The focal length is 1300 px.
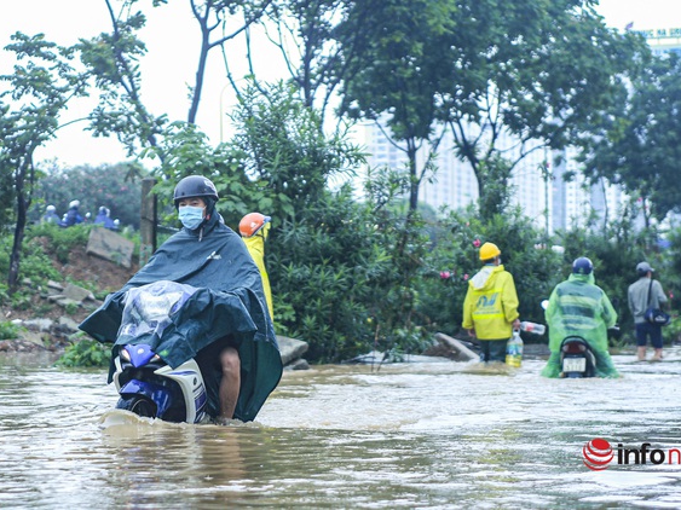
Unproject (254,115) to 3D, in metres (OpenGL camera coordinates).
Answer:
(-1.23, 2.00, -18.59)

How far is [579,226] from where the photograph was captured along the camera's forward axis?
2758 cm

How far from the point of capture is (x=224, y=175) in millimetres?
17829

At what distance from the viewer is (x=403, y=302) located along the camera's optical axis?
19.1 metres

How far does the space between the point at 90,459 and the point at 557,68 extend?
32.2 meters

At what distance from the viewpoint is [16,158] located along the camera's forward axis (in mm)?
23355

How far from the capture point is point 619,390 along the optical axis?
12.7 m

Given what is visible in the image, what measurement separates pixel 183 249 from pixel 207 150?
992 cm

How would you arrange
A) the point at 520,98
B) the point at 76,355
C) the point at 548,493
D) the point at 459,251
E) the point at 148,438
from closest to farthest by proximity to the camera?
1. the point at 548,493
2. the point at 148,438
3. the point at 76,355
4. the point at 459,251
5. the point at 520,98

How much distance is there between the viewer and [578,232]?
27.2 m

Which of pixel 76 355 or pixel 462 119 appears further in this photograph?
pixel 462 119

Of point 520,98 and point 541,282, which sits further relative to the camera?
point 520,98

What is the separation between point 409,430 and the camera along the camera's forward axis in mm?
8223

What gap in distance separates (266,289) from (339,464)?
774cm

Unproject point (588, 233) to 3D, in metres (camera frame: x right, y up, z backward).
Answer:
(5.29, 0.45, -27.68)

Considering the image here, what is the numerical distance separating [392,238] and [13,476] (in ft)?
45.3

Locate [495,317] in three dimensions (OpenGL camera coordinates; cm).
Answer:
(211, -85, -1771)

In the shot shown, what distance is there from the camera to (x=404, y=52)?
34985mm

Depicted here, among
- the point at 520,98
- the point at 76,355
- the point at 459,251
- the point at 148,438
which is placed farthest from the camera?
the point at 520,98

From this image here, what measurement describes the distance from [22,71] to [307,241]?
27.8 ft

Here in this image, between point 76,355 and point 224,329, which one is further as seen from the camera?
point 76,355

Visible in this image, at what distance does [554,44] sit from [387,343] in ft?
68.0

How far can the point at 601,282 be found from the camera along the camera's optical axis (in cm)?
2704
